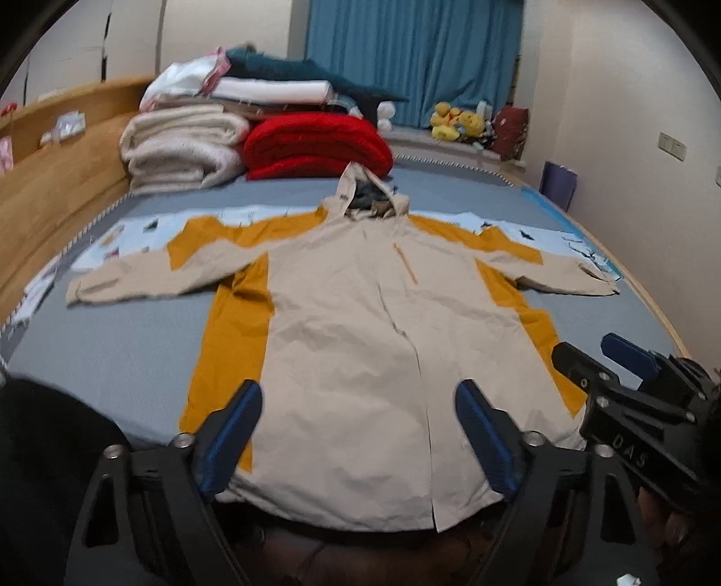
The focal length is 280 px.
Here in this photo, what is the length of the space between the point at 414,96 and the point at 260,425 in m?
2.256

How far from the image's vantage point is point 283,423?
29.4 cm

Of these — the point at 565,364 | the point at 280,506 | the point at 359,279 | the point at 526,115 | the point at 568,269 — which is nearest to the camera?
the point at 565,364

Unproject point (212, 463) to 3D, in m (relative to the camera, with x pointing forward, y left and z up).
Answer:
(0.068, 0.045, -0.048)

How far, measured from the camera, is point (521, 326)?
43.6 centimetres

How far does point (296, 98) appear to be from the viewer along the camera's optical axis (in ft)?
2.723

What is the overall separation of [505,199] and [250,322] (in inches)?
46.34

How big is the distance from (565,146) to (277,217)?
1.712 m

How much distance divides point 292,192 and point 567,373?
0.918 metres

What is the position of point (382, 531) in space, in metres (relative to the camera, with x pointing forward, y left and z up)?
(0.267, -0.030, -0.280)

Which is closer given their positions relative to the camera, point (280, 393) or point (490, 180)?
point (280, 393)

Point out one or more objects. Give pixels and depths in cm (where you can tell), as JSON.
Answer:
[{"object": "grey bed", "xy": [112, 351]}, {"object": "wooden headboard", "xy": [59, 180]}, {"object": "red quilt", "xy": [316, 144], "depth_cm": 87.7}]

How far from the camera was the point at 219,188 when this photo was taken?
892 mm

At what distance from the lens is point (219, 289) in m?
0.466

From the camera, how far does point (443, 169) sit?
4.358 feet

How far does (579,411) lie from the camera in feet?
1.050

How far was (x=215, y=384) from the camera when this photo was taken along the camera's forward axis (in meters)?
0.316

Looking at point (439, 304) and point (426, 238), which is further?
point (426, 238)
